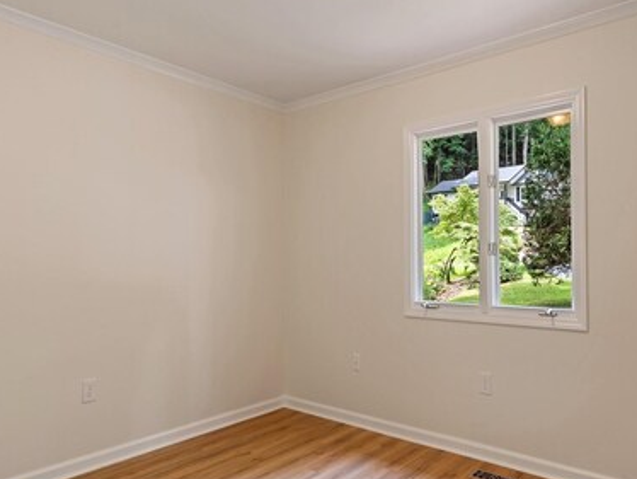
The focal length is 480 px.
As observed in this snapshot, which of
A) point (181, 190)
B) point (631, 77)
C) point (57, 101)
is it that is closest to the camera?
point (631, 77)

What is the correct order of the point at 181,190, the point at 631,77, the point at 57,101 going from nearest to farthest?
the point at 631,77
the point at 57,101
the point at 181,190

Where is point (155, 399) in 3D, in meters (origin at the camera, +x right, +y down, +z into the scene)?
(-1.02, 1.03, 3.23)

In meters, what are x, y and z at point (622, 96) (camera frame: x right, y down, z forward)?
(1.56, -0.73, 2.34)

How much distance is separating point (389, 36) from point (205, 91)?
4.75 feet

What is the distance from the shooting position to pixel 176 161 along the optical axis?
3412 mm

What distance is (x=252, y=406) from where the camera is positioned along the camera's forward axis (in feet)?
12.4

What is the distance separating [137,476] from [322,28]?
2707 mm

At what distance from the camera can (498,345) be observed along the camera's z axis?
109 inches

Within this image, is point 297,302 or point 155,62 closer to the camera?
point 155,62

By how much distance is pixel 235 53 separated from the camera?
314 centimetres

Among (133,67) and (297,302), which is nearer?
(133,67)

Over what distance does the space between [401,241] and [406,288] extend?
33 centimetres

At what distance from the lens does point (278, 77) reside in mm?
3509

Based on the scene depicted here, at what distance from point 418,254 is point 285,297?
4.22ft

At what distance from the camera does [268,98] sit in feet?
13.0

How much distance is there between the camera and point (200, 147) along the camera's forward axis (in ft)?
11.7

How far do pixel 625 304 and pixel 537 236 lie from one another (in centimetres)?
61

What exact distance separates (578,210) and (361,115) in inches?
66.8

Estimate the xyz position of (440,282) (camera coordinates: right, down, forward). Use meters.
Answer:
(0.83, 0.29, 3.17)

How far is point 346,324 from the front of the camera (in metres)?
3.60

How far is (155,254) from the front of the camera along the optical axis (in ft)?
10.8
